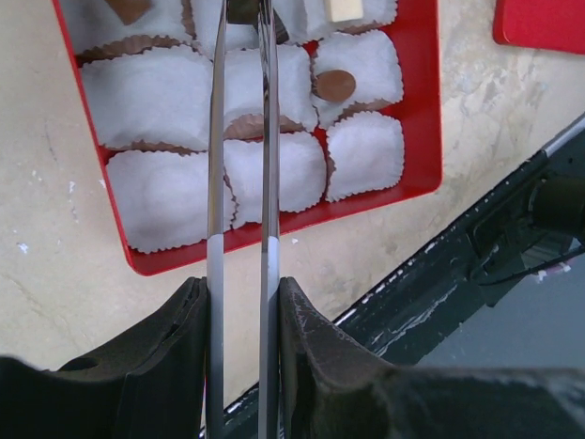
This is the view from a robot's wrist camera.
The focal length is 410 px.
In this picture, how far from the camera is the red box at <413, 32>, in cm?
Close to 31.0 centimeters.
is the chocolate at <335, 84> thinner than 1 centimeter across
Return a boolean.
False
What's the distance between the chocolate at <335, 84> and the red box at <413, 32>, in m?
Best guess: 0.071 meters.
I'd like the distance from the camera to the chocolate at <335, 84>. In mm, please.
It's roughly 318 millimeters from the lens.
